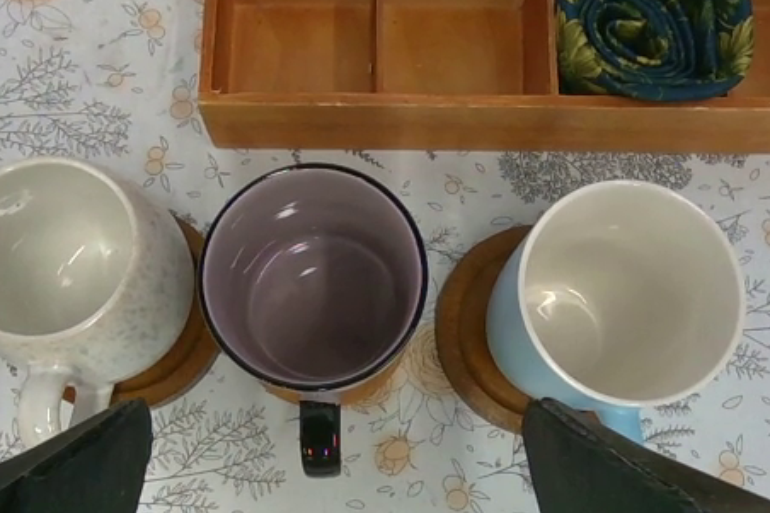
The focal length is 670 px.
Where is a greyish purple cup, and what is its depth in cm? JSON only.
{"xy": [312, 275], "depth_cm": 33.9}
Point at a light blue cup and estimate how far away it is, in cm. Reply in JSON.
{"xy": [619, 300], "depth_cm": 30.9}
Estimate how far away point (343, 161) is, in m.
0.364
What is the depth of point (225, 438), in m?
0.339
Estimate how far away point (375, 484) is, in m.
0.334
